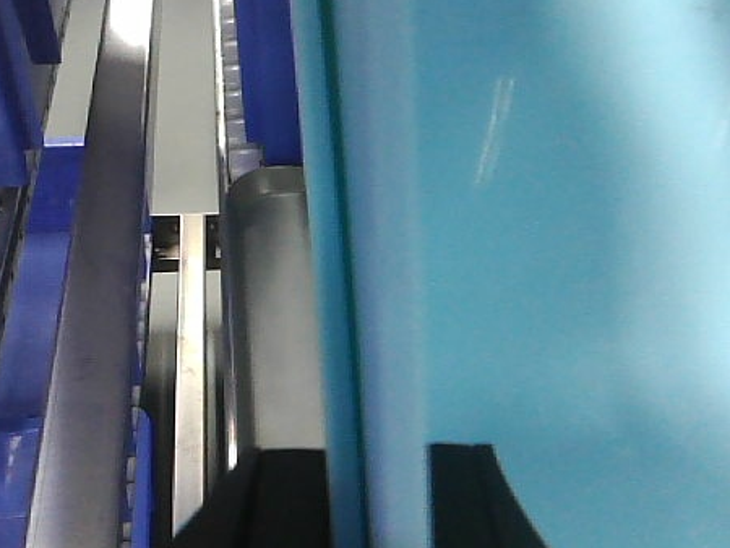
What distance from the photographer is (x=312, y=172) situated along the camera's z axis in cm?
10.8

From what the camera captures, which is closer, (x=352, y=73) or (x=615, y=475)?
(x=352, y=73)

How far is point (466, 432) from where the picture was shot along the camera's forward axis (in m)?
0.207

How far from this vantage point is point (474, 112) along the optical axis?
7.47 inches

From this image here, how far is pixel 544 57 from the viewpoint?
0.640 feet

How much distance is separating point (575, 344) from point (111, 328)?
27.0cm

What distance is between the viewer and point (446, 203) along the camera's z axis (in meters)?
0.192

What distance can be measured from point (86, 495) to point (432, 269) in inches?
8.68

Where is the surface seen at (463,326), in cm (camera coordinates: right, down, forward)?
(2.4, 1.3, 20.1)

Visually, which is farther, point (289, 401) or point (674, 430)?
point (289, 401)

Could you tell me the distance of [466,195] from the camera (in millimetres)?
192

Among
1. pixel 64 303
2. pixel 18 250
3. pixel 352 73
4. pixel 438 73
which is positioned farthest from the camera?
pixel 18 250

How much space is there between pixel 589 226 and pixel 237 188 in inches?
14.18

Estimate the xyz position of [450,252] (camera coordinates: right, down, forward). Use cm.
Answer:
(2.1, -0.5, 19.6)

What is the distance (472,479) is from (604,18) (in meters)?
0.145

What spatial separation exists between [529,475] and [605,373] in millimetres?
33

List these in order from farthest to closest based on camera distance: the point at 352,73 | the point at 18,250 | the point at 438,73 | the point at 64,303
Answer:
the point at 18,250 > the point at 64,303 > the point at 438,73 > the point at 352,73

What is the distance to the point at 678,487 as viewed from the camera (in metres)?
0.210

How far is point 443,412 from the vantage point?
8.13 inches

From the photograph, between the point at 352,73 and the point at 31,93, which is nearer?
the point at 352,73

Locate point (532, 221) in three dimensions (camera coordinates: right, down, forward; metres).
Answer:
(0.041, -0.013, 0.195)

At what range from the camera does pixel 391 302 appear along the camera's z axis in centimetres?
9.7

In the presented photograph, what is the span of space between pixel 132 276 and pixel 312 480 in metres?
0.346
